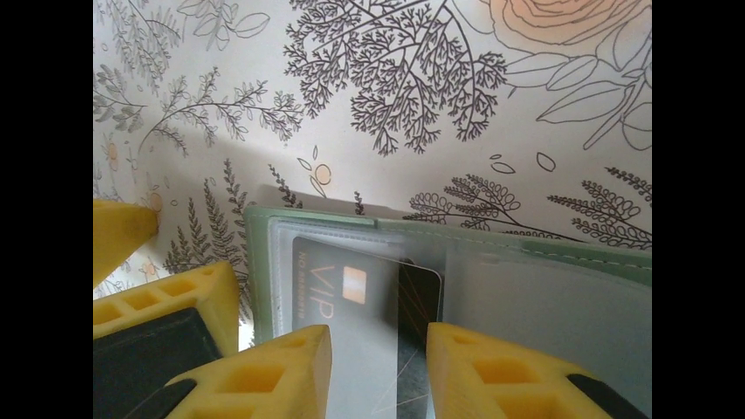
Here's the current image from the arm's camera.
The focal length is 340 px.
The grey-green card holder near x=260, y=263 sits 0.067 meters from the gripper's fingertips.
